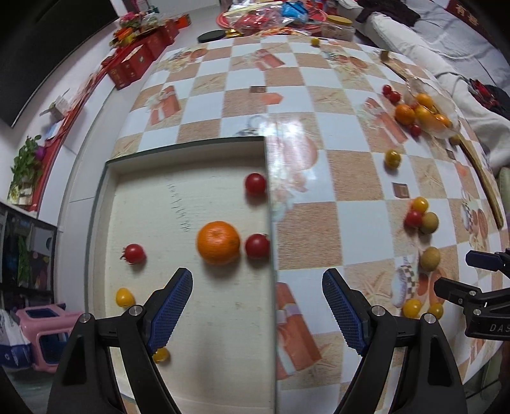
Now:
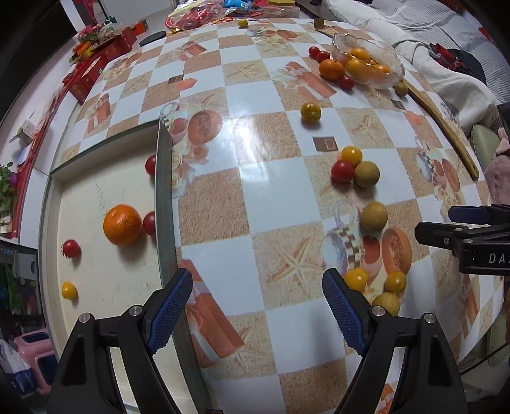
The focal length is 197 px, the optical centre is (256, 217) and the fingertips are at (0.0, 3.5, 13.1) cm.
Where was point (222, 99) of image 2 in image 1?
[314, 127]
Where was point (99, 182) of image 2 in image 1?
[174, 185]
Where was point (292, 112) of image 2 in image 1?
[375, 154]
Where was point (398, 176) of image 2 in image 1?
[447, 225]
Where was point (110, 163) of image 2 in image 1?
[190, 167]
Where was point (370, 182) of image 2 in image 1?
[431, 230]
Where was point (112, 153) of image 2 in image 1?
[194, 157]
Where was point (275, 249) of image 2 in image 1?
[360, 279]
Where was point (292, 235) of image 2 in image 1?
[373, 268]
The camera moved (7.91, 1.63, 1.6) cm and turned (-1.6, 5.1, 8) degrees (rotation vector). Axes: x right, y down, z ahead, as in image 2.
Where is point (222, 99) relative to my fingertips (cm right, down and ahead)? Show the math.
Same point in image 1: (314, 127)
Lens distortion: too large to triangulate
Estimated depth ≈ 21.1 cm
Right of the camera ≈ -4.3 cm
Down from the camera ≈ -14.6 cm
Offset = (right, down, depth) - fingertips = (-4.3, -14.6, 21.1) - (0.0, 3.5, 13.1) = (-4.3, -18.1, 8.0) cm
Would the fingertips close on that exact spot? no
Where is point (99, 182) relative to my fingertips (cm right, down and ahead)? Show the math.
Same point in image 1: (174, 185)
Lens distortion: too large to triangulate
Estimated depth ≈ 18.4 cm
Right of the camera ≈ -19.6 cm
Down from the camera ≈ -4.4 cm
Offset = (right, down, depth) - fingertips = (-19.6, -4.4, 18.4) - (0.0, 3.5, 13.1) = (-19.6, -7.9, 5.3) cm
Would the fingertips close on that exact spot? no
